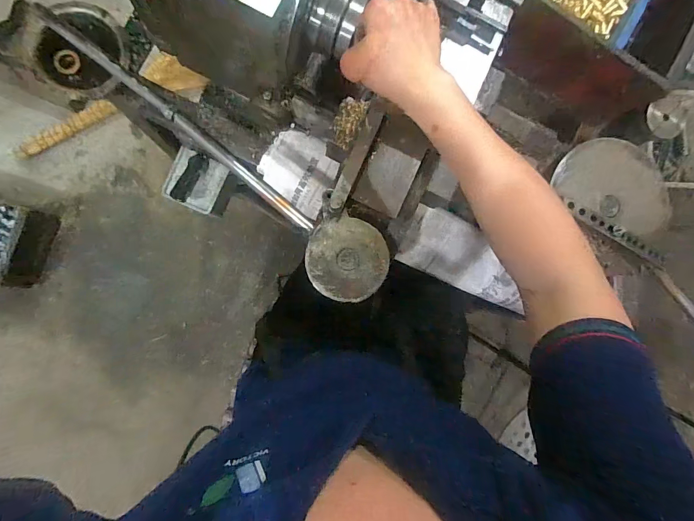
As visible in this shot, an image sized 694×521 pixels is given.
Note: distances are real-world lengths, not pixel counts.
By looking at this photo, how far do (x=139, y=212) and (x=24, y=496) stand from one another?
115.5 centimetres

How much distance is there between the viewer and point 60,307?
1.257 metres

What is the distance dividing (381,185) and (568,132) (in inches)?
16.59

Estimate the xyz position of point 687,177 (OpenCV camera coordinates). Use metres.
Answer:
(0.632, -0.154, 0.701)

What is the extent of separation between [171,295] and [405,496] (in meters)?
1.257

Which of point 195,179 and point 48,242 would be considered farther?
point 48,242

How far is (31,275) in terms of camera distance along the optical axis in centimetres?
118.1

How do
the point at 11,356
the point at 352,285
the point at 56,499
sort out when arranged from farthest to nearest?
the point at 11,356, the point at 352,285, the point at 56,499

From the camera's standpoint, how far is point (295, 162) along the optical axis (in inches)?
24.15

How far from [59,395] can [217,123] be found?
1.141m

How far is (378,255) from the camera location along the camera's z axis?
1.503 feet

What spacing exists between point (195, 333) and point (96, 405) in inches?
15.09

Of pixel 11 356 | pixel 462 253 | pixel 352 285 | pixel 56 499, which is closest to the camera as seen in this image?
pixel 56 499

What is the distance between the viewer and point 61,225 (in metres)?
1.236

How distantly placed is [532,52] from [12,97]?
58.61 inches

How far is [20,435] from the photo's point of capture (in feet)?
3.789

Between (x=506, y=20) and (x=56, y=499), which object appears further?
(x=506, y=20)

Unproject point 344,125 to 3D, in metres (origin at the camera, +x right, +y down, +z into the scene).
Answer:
(-0.003, -0.175, 0.486)

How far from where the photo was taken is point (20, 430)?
1.157m

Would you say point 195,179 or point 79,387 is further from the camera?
point 79,387

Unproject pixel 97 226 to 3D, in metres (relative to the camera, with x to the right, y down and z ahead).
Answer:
(-0.837, -0.113, 1.266)

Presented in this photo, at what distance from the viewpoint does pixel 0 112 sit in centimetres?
117.8

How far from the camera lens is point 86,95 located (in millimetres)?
545
